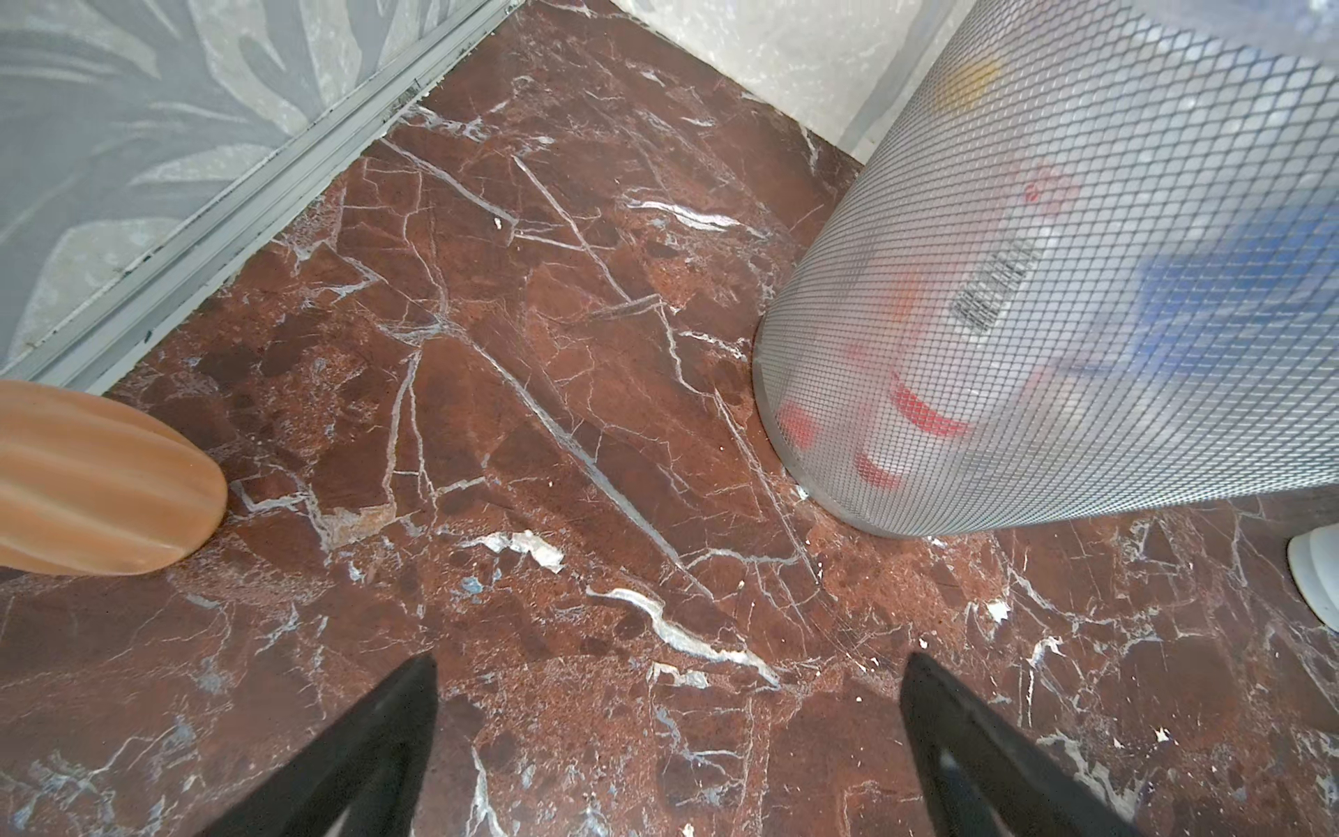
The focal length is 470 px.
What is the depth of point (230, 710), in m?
0.205
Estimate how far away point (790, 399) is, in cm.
31.0
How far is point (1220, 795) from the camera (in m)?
0.351
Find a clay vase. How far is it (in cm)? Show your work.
Location: (114, 495)
Endpoints: (111, 575), (114, 401)
Size in pixels = √((114 - 111)² + (575 - 401)²) = 174 px
Real size ≈ 6.4 cm
Depth = focal length × real size / size in pixels = 470 × 6.4 / 174 = 17.3 cm
